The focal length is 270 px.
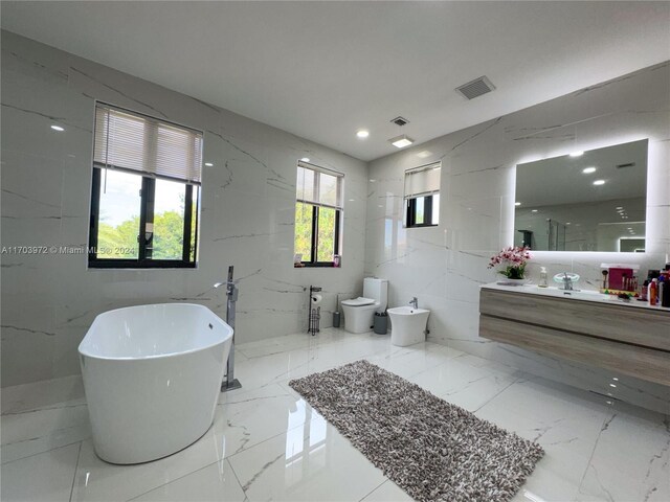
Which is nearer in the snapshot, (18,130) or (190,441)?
(190,441)

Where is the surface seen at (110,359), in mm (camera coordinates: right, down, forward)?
(-1087, 525, 1315)

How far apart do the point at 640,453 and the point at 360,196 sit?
3733mm

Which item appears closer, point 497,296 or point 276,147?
point 497,296

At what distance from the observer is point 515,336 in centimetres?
234

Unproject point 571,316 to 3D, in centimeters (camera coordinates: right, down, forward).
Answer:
(179, 50, 206)

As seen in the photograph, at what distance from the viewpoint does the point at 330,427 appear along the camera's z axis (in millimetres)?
1766

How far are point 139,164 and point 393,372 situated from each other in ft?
10.1

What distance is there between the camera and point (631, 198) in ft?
7.24

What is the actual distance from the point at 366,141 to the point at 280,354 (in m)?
2.86

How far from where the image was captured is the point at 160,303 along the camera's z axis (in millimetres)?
2623

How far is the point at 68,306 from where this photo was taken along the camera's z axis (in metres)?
2.24

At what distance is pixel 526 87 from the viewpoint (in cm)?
240

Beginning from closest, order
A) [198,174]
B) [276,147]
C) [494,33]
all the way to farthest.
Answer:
[494,33]
[198,174]
[276,147]

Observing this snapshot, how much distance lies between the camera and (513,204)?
2.83 metres

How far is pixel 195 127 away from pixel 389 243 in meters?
2.84

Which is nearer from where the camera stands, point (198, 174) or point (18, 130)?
point (18, 130)

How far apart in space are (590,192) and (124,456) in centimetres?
386

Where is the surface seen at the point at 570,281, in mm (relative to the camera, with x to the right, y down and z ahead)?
(2050, 269, 2369)

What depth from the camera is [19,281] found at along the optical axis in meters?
2.07

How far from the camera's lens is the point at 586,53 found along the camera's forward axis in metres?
1.99

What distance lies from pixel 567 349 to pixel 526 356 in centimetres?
67

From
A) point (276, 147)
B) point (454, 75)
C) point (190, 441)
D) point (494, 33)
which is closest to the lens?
point (190, 441)
